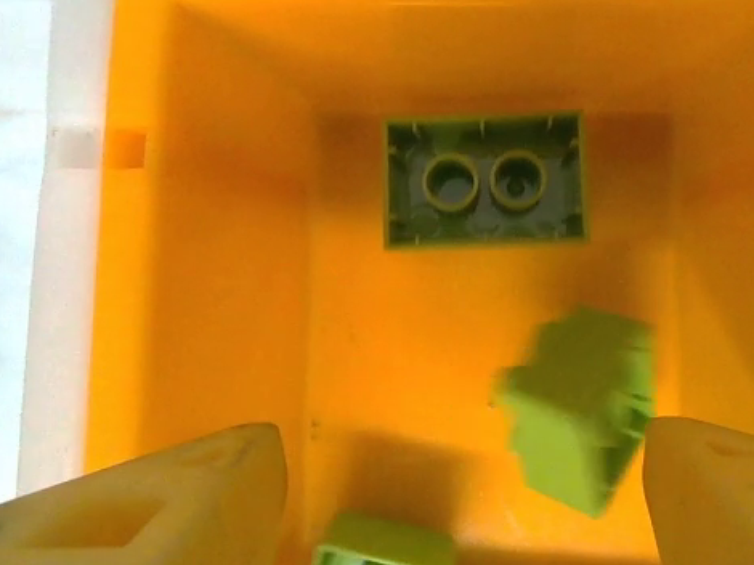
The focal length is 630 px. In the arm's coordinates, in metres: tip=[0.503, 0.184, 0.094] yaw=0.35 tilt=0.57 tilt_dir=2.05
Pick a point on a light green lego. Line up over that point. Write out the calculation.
Light green lego: at (578, 400)
Going straight down, the gripper lands at: (484, 381)
Gap right in the image ≈ 0.020 m
Gap up in the image ≈ 0.000 m
Image right, in the arm's axes = (cos(yaw), sin(yaw)) = (cos(0.35), sin(0.35)) = (0.939, 0.343)
Image up, in the arm's axes = (-sin(yaw), cos(yaw)) = (-0.343, 0.939)
Move = gap right × image right + gap up × image up = 0.020 × (0.939, 0.343) + 0.000 × (-0.343, 0.939) = (0.019, 0.007) m
Target = tip + move = (0.503, 0.184) + (0.019, 0.007) = (0.522, 0.191) m
Distance to move = √(0.019² + 0.007²) = 0.02025 m
Already lined up (within 0.02 m)? 0.02025 ≥ 0.02, so no
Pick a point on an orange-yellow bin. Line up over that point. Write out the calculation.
Orange-yellow bin: at (717, 58)
Going straight down, the gripper lands at: (484, 381)
Gap right in the image ≈ 0.050 m
Gap up in the image ≈ 0.069 m
Image right, in the arm's axes = (cos(yaw), sin(yaw)) = (cos(0.35), sin(0.35)) = (0.939, 0.343)
Image up, in the arm's axes = (-sin(yaw), cos(yaw)) = (-0.343, 0.939)
Move = gap right × image right + gap up × image up = 0.050 × (0.939, 0.343) + 0.069 × (-0.343, 0.939) = (0.023, 0.082) m
Target = tip + move = (0.503, 0.184) + (0.023, 0.082) = (0.526, 0.266) m
Distance to move = √(0.023² + 0.082²) = 0.085 m
Already lined up (within 0.02 m)? 0.085 ≥ 0.02, so no
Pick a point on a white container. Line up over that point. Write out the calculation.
White container: at (23, 215)
Going straight down, the gripper lands at: (484, 381)
Gap right in the image ≈ -0.133 m
Gap up in the image ≈ 0.047 m
Image right, in the arm's axes = (cos(yaw), sin(yaw)) = (cos(0.35), sin(0.35)) = (0.939, 0.343)
Image up, in the arm's axes = (-sin(yaw), cos(yaw)) = (-0.343, 0.939)
Move = gap right × image right + gap up × image up = -0.133 × (0.939, 0.343) + 0.047 × (-0.343, 0.939) = (-0.141, -0.001) m
Target = tip + move = (0.503, 0.184) + (-0.141, -0.001) = (0.362, 0.183) m
Distance to move = √((-0.141)² + (-0.001)²) = 0.141 m
Already lined up (within 0.02 m)? 0.141 ≥ 0.02, so no
